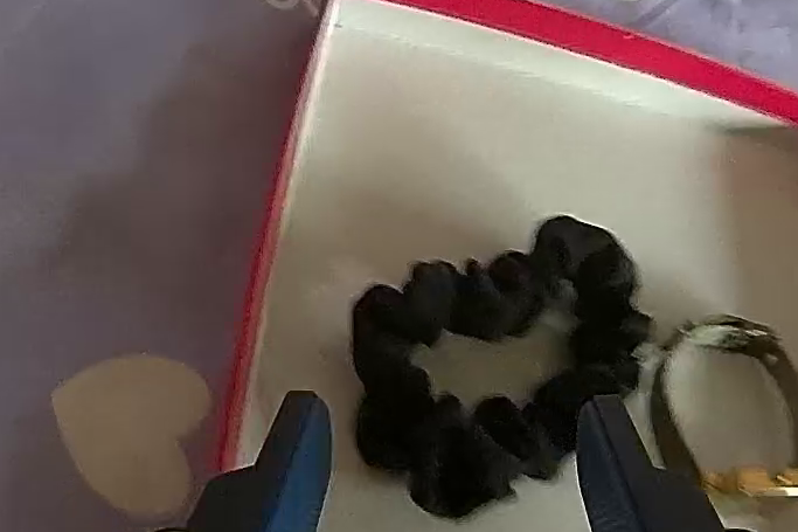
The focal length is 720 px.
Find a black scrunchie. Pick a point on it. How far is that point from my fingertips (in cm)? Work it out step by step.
Where the fingertips would meet: at (451, 419), depth: about 13.1 cm
Black scrunchie: at (457, 455), depth: about 15.5 cm
Ahead = object depth - fingertip depth = 15.5 - 13.1 = 2.4 cm
Right of the fingertips: about 0.1 cm
Down from the fingertips: about 1.5 cm
Distance = sqrt(ahead^2 + right^2 + down^2) = sqrt(2.4^2 + 0.1^2 + 1.5^2) = 2.8 cm
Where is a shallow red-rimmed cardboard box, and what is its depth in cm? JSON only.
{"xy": [457, 112], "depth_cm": 22.0}
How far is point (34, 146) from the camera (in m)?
0.168
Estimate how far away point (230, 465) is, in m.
0.134
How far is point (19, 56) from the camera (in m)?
0.177
